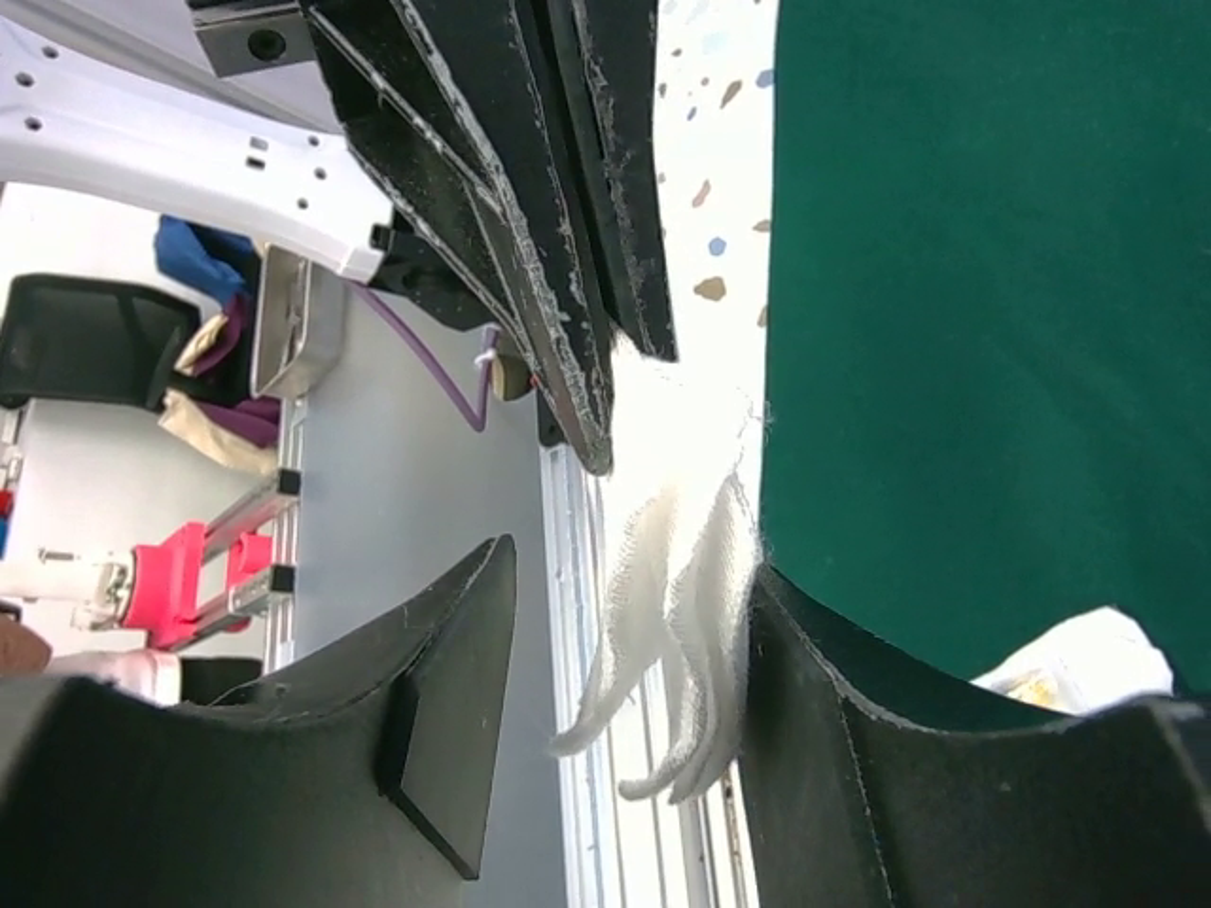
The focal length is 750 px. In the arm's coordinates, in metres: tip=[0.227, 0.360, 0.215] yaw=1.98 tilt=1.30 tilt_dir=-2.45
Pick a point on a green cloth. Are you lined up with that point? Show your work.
Green cloth: at (990, 379)
Where the gripper would land if lowered vertically: (990, 621)
Offset right in the image: about 0.014 m
Offset up in the image: about 0.094 m
Image right, in the arm's axes = (cos(yaw), sin(yaw)) = (cos(1.98), sin(1.98)) = (-0.398, 0.917)
Image up, in the arm's axes = (-sin(yaw), cos(yaw)) = (-0.917, -0.398)
Move = offset right * image right + offset up * image up = 0.014 * (-0.398, 0.917) + 0.094 * (-0.917, -0.398) = (-0.092, -0.025) m
New position = tip + move = (0.227, 0.360) + (-0.092, -0.025) = (0.135, 0.335) m
Distance to move = sqrt((-0.092)^2 + (-0.025)^2) = 0.095 m
Lined up (within 0.02 m)? 0.095 >= 0.02, so no
